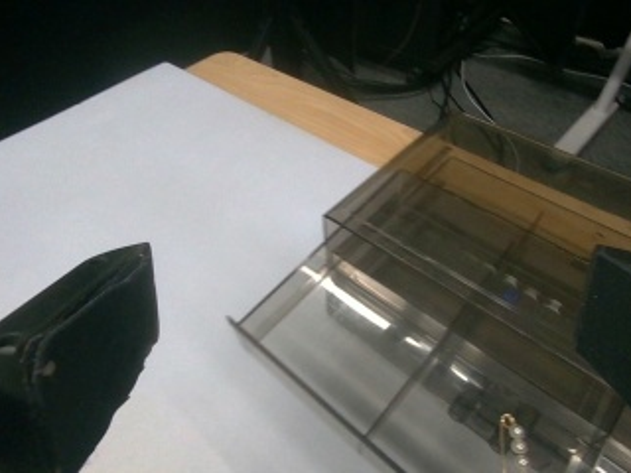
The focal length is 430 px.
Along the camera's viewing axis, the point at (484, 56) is 178.6cm out.
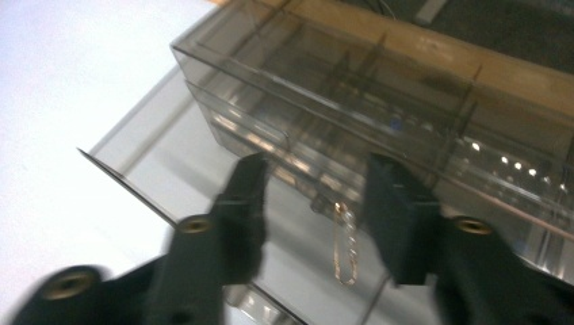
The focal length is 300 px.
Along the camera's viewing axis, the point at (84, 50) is 33.2cm out.
